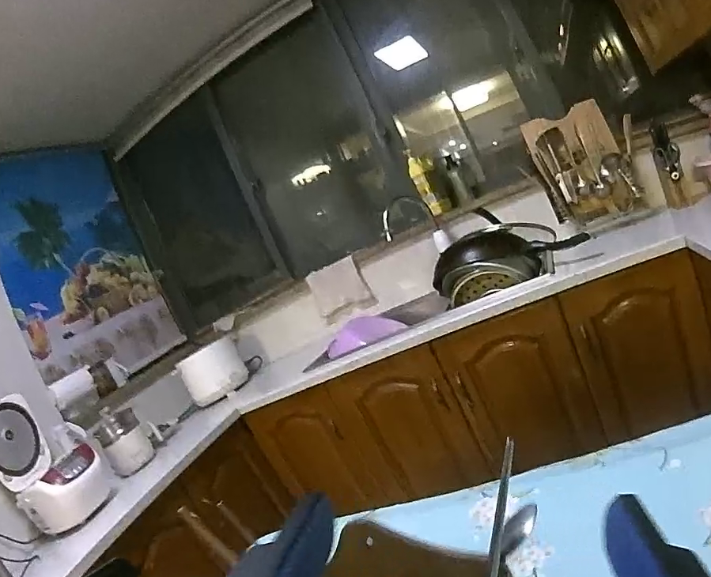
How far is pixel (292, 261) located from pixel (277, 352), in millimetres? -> ~405 mm
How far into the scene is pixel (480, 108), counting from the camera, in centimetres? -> ~175.9 cm
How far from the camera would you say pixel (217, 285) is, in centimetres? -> ~236.3 cm
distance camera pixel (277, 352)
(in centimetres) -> ~212.7 cm
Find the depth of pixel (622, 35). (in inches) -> ~58.7 in
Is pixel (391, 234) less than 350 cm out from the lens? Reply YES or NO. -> YES
